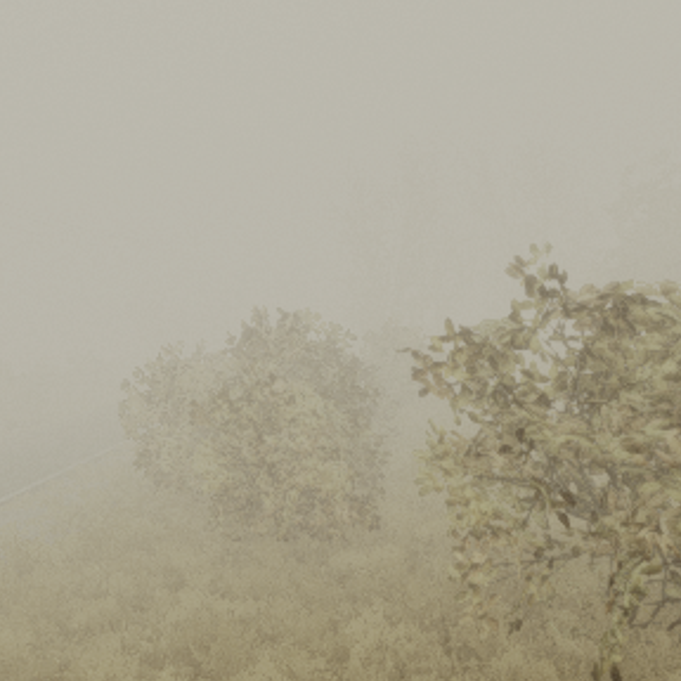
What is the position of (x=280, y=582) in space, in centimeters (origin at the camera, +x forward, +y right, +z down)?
(898, -75, 304)

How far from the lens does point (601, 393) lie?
672cm

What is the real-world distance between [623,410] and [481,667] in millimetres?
3250

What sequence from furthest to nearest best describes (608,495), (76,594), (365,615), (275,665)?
1. (76,594)
2. (365,615)
3. (275,665)
4. (608,495)

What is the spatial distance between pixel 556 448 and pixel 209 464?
640 centimetres

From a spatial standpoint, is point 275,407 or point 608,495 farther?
point 275,407

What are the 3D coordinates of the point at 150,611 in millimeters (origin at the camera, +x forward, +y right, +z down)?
(8672, -2344, 3351)

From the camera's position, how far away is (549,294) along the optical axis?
21.2 ft

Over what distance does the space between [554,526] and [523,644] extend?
11.7ft

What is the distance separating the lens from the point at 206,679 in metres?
6.88

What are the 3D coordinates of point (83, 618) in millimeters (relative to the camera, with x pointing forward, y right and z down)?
(8202, -3032, 3290)

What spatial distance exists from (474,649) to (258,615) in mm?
2514

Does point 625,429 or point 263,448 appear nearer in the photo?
point 625,429

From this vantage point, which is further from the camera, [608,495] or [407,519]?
[407,519]

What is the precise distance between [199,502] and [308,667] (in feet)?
26.8

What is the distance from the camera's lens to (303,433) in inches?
444

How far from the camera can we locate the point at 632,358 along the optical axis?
6350mm

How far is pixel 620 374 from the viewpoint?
649 centimetres

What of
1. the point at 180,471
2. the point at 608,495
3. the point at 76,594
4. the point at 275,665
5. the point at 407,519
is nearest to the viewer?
the point at 608,495

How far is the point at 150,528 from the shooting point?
12.0 metres

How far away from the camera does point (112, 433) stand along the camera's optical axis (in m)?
25.9
